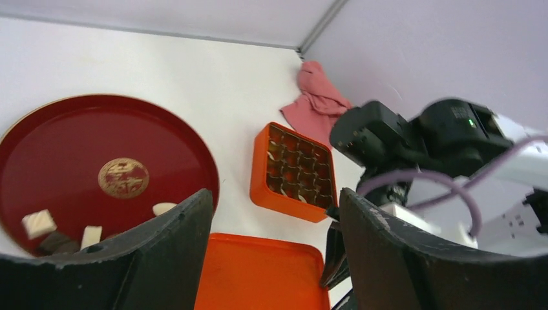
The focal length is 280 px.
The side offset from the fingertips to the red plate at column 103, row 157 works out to 27.2 cm left.
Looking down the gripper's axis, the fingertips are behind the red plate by 19.7 cm.
